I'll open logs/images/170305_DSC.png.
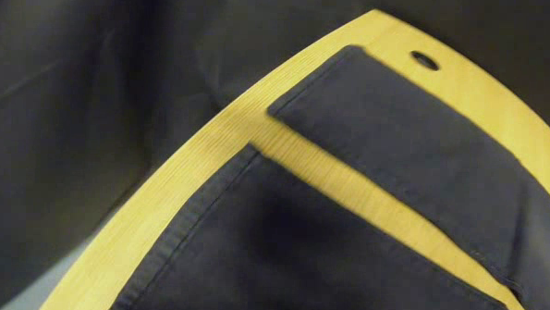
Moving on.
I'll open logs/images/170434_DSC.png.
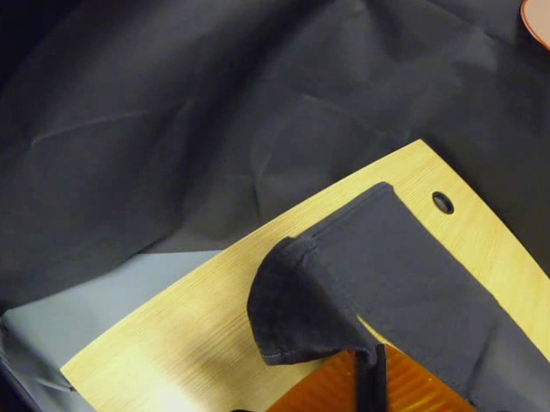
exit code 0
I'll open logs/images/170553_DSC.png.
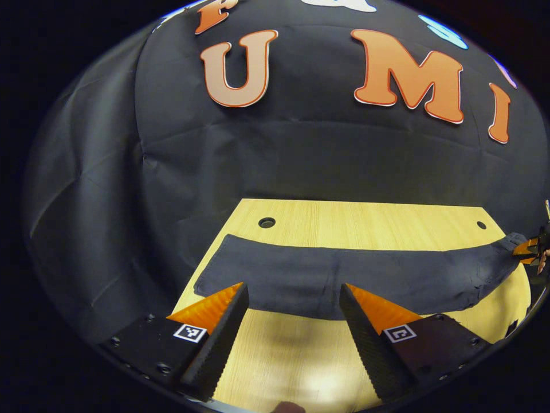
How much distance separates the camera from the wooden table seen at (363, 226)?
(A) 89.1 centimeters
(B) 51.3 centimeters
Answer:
B
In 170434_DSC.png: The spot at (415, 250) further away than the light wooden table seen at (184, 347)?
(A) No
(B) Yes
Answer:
B
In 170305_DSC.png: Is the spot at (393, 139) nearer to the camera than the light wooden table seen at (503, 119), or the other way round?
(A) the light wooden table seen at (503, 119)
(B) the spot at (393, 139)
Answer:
B
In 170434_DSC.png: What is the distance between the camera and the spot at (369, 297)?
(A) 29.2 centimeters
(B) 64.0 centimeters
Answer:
A
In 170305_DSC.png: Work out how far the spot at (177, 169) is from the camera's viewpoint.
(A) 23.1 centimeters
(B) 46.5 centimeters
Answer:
A
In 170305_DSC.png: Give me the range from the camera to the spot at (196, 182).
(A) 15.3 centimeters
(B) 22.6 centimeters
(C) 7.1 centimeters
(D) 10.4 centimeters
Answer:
B
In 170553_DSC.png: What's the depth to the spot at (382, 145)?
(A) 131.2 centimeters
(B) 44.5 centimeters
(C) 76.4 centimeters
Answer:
B
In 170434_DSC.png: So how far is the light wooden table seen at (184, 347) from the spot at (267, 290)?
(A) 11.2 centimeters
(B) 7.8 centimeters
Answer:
A
